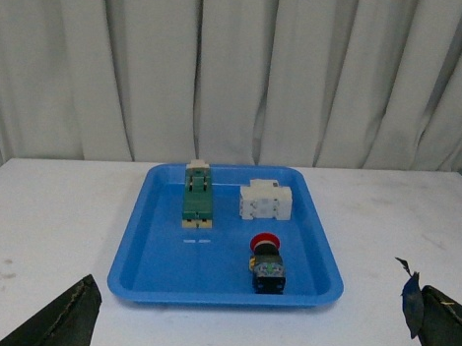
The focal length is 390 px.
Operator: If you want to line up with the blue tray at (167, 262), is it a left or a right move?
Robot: Should be left.
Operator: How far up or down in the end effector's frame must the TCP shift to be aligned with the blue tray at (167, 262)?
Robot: It's 0.259 m down in the gripper's frame.
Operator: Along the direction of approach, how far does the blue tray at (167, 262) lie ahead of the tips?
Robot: 0.325 m or so.
